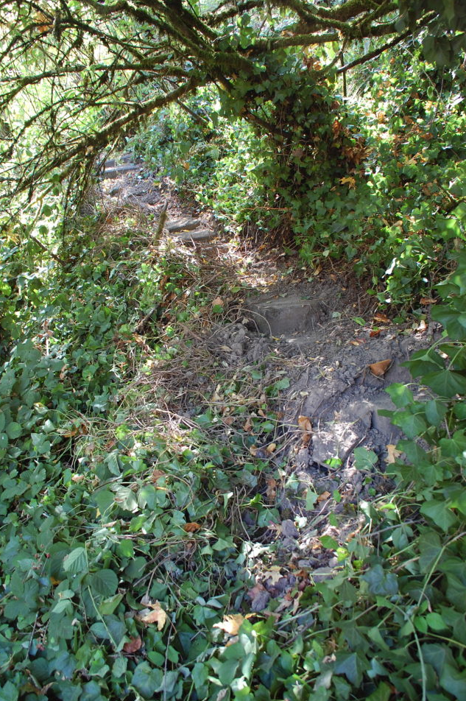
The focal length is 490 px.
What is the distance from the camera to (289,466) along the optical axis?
2713 millimetres

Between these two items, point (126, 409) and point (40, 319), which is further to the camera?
point (40, 319)

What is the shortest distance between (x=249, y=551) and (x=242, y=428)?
0.76m

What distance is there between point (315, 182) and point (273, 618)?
3.14 meters

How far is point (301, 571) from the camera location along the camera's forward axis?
2198 mm

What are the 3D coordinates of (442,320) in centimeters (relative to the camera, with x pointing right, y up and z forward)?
(77, 11, 180)

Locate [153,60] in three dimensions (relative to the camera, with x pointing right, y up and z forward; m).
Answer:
(-0.59, 2.17, 3.73)

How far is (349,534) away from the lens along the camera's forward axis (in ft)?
7.22

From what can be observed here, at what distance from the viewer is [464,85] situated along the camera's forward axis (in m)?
4.54

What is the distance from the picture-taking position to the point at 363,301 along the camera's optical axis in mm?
3500

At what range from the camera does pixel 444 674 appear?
4.92ft

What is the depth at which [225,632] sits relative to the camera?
81.2 inches

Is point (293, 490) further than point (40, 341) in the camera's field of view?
No

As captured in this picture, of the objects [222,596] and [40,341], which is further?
[40,341]

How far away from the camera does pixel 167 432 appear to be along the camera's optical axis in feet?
9.59

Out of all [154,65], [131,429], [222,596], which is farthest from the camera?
[154,65]

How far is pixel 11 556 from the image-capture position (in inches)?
103

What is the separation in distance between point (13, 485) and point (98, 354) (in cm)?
113

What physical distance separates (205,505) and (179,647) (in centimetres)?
63

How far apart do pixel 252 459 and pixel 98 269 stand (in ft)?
7.93

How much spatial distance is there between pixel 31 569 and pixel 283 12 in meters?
3.78

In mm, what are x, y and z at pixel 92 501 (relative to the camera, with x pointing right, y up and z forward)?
(-765, -821, 2664)

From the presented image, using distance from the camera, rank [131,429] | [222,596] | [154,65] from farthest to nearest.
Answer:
[154,65] → [131,429] → [222,596]
